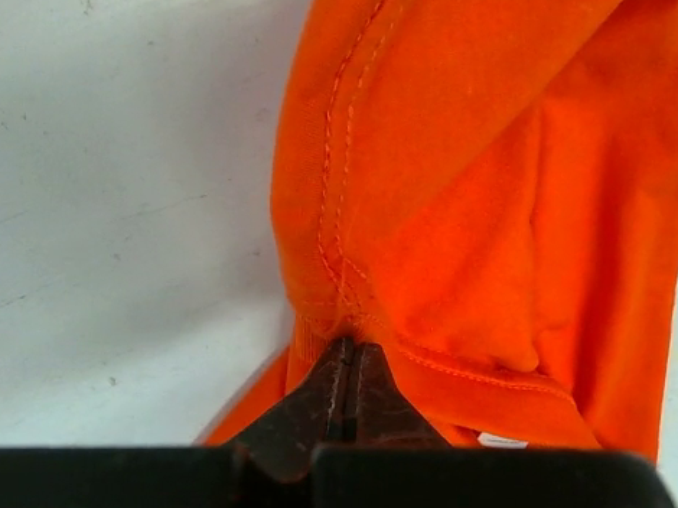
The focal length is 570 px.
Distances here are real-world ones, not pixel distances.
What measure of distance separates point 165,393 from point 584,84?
17.6 centimetres

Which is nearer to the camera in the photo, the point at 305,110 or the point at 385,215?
the point at 305,110

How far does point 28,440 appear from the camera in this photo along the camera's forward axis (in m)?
0.199

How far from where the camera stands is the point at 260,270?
19.3 centimetres

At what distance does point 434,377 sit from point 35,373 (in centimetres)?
13.3

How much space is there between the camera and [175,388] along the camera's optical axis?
20.3 centimetres

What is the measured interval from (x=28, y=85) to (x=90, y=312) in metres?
0.069

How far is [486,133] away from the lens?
150mm

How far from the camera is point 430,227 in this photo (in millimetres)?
175

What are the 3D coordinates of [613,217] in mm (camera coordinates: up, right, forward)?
(13, 97, 194)

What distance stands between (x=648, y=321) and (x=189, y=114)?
0.606 feet

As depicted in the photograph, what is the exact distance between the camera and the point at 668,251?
0.204m

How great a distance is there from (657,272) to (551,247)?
4.8cm

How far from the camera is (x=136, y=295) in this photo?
0.617 ft

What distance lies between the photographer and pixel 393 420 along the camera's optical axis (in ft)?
0.292

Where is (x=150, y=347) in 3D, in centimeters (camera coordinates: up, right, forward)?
(-3.2, -6.4, 19.5)

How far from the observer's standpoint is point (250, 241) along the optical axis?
0.189 m

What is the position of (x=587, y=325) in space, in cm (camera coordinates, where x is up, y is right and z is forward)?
(-2.8, 9.6, 21.1)

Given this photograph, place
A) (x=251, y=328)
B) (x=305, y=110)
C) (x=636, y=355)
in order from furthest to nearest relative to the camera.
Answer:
(x=636, y=355)
(x=251, y=328)
(x=305, y=110)

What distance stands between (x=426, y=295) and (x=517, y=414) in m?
0.056

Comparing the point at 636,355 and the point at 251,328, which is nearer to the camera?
the point at 251,328

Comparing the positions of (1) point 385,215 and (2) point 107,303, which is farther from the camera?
(2) point 107,303

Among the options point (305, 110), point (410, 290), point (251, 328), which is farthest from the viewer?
point (251, 328)
